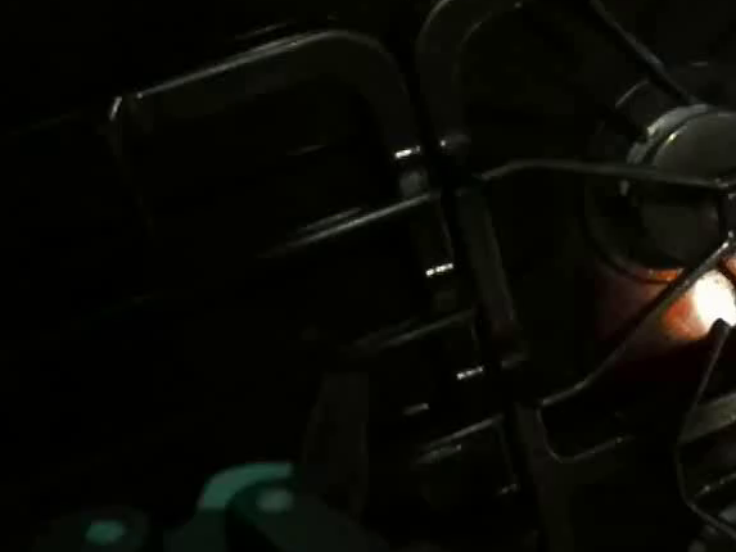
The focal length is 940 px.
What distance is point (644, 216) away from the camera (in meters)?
0.41

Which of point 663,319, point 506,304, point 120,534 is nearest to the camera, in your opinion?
point 120,534

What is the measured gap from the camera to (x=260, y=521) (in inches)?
4.35

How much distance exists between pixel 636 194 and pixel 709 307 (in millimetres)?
79

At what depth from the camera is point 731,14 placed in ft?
1.30

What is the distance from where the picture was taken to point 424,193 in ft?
1.23

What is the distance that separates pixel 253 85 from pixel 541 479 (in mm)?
218

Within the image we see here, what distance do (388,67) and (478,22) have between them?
0.04m

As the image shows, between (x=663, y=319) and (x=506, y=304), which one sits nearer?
(x=506, y=304)

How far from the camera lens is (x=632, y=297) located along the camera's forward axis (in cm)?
43.2

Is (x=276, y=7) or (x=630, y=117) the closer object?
(x=276, y=7)

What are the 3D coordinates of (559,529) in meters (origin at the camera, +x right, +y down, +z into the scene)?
(0.092, 0.122, 0.442)

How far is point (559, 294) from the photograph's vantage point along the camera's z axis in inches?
16.64

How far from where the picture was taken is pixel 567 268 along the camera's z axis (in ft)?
1.38

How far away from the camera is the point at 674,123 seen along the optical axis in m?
0.40

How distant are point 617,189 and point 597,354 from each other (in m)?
0.07

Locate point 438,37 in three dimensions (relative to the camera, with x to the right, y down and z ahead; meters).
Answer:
(0.027, -0.091, 0.362)

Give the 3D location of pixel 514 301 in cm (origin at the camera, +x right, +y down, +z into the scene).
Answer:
(6.5, 1.1, 41.5)

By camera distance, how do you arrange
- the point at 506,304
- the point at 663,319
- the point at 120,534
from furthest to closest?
the point at 663,319 > the point at 506,304 > the point at 120,534

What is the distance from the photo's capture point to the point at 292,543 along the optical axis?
4.15 inches

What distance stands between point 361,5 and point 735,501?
1.035ft

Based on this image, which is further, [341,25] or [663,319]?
[663,319]
